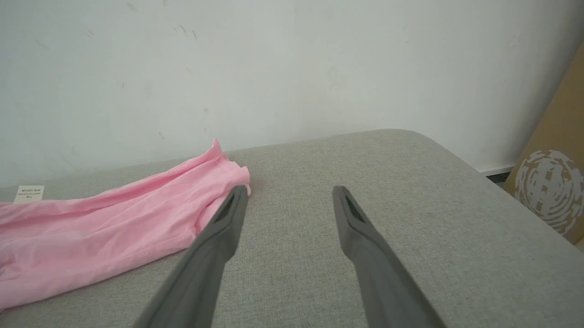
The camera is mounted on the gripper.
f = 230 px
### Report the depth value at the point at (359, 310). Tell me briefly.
17.7 cm or so.

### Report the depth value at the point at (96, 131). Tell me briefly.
51.9 cm or so.

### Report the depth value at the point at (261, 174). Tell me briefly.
33.7 cm or so.

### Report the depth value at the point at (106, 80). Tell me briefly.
45.6 cm or so.

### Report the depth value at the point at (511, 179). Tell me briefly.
67.8 cm or so.

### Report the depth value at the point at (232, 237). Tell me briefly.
8.8 cm or so.

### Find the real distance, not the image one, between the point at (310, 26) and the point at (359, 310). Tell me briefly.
Roughly 48.7 cm.

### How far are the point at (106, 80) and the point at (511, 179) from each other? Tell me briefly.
Roughly 112.0 cm in a straight line.

